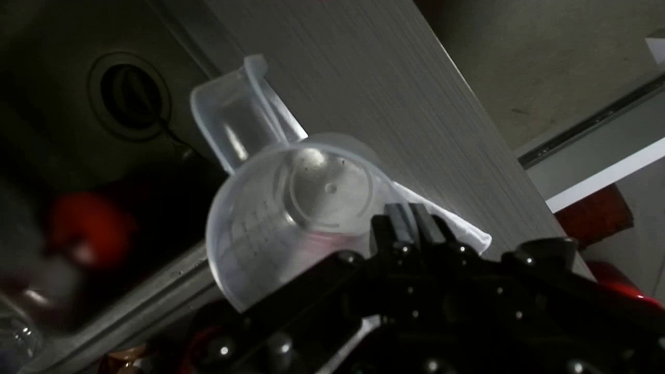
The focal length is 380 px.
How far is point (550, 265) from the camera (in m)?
0.120
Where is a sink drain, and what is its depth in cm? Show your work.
Pixel: (130, 99)
Endpoints: (114, 53), (144, 139)
Apparent size = √((144 - 114)² + (139 - 53)²) = 91 px
Physical size ≈ 11.3 cm
Distance = focal length × physical size / apparent size = 380 × 11.3 / 91 = 47.2 cm
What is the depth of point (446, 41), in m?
1.110
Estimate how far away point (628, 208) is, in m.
0.460
